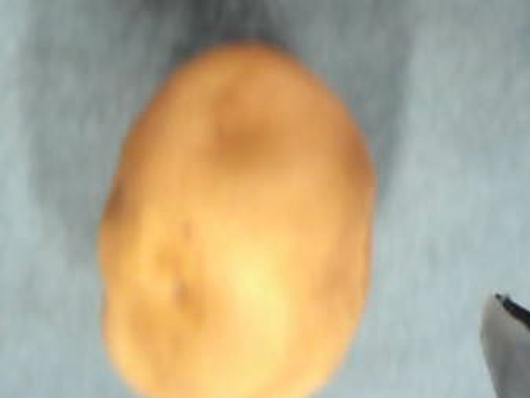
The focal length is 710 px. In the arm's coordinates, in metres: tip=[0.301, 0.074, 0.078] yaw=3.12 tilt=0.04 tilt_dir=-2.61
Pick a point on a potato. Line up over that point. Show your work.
Potato: pixel (239, 254)
Where the gripper would land: (249, 289)
Offset right in the image ≈ -0.002 m
Offset up in the image ≈ 0.007 m
Image right, in the arm's axes = (cos(yaw), sin(yaw)) = (cos(3.12), sin(3.12)) = (-1.000, 0.022)
Image up, in the arm's axes = (-sin(yaw), cos(yaw)) = (-0.022, -1.000)
Move = offset right · image right + offset up · image up = -0.002 · (-1.000, 0.022) + 0.007 · (-0.022, -1.000) = (0.002, -0.007) m
Goal = tip + move = (0.301, 0.074) + (0.002, -0.007) = (0.303, 0.067) m
Distance to move = √(0.002² + (-0.007)²) = 0.007 m
Lined up before the move (within 0.02 m)? 0.007 < 0.02, so yes
